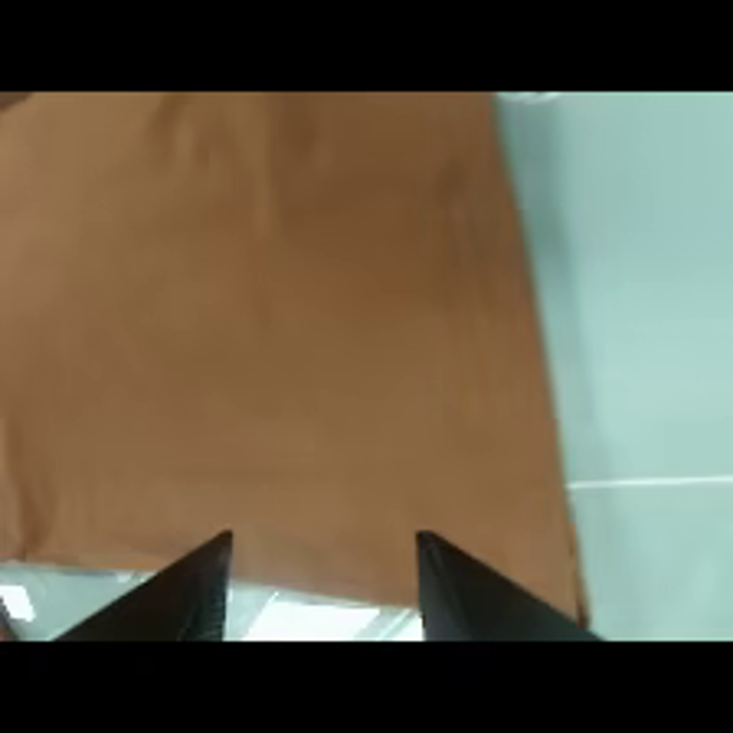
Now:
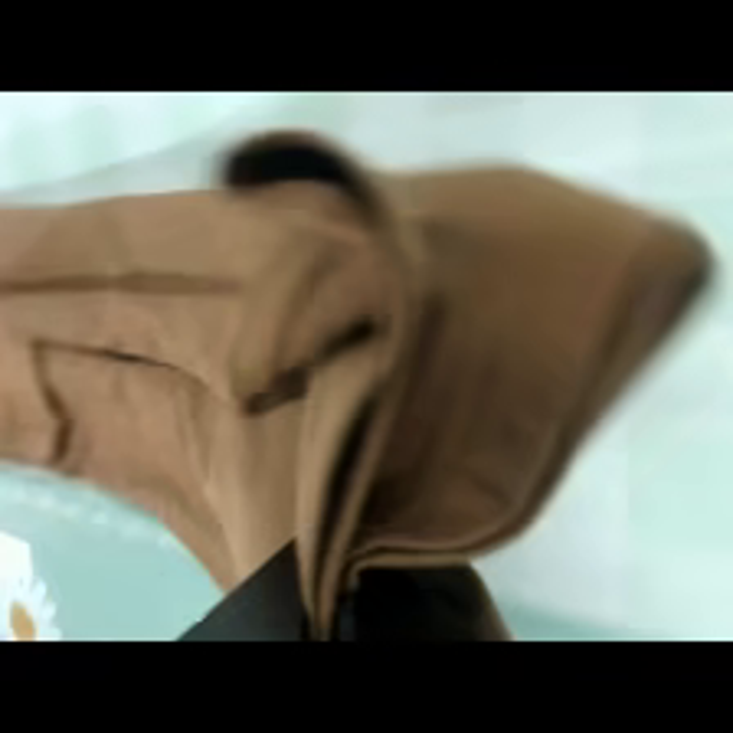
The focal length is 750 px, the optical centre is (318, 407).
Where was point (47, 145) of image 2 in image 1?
out of view
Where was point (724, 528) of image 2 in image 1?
out of view
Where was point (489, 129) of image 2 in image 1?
out of view
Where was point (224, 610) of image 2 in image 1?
on the gripper
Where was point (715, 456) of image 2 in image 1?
out of view
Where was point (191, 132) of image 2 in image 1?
out of view
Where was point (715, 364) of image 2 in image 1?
out of view
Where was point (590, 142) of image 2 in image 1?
out of view
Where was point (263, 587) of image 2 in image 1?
on the gripper
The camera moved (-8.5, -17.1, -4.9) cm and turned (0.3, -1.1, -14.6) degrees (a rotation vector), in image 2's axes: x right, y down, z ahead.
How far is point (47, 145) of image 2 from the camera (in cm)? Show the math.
Same point in image 1: out of view, so can't triangulate
Estimated depth ≈ 49.0 cm
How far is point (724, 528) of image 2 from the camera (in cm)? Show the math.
Same point in image 1: out of view, so can't triangulate
Estimated depth ≈ 27.4 cm
